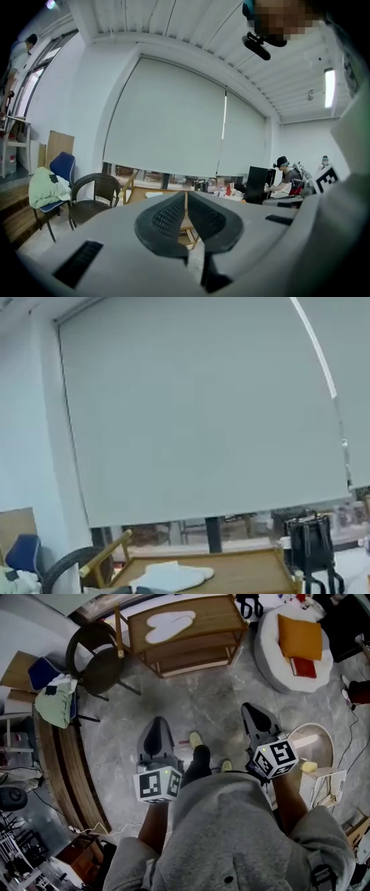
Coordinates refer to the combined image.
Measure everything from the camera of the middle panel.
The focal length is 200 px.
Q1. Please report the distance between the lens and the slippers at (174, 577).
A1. approx. 63 centimetres

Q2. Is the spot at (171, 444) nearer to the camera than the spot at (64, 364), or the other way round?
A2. the spot at (171, 444)

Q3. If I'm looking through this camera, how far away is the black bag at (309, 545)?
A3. approx. 95 centimetres

